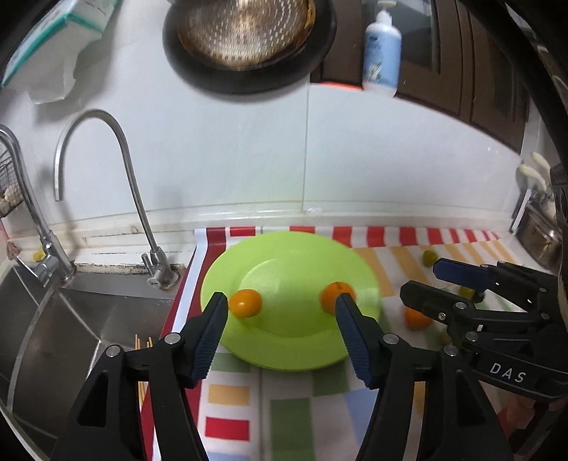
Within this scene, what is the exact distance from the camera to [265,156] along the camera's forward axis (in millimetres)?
297

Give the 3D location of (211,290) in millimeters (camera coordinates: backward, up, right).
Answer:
(-251, -60, -84)

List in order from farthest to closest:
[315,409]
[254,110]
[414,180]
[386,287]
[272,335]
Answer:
[414,180] → [386,287] → [254,110] → [272,335] → [315,409]

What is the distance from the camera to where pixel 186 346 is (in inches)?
2.87

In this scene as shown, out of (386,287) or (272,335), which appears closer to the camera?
(272,335)

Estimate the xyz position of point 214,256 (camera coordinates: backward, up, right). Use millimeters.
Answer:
(-331, -25, -105)

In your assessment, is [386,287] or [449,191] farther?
[449,191]

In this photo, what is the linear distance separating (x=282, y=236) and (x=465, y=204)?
1.425 ft

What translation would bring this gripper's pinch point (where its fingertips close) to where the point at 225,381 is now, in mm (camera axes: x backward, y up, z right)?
(-48, -104, -54)

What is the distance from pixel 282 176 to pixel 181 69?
21.7 centimetres

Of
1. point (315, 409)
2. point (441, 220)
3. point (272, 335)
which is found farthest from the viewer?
point (441, 220)

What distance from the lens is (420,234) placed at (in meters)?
0.37

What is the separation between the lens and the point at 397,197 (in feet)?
1.15

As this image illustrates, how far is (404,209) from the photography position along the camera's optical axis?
36.3cm

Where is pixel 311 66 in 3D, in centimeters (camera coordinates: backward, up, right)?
(-20.7, 21.9, 3.9)

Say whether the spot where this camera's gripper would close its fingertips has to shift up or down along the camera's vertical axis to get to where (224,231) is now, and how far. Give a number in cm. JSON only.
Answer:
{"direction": "up", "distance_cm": 4.9}

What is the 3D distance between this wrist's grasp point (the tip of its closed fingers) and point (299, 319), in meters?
0.12

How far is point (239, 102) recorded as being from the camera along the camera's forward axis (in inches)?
9.63

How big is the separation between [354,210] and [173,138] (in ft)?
1.03

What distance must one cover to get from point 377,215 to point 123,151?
1.275ft

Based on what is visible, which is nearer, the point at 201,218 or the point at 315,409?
the point at 315,409

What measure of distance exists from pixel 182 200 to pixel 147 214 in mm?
78

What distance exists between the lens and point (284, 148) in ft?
0.96

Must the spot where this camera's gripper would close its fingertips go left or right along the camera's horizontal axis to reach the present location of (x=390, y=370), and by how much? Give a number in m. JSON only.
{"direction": "right", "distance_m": 0.037}

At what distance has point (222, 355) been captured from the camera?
0.20 meters

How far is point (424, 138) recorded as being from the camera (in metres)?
0.28

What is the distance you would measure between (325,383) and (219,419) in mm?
108
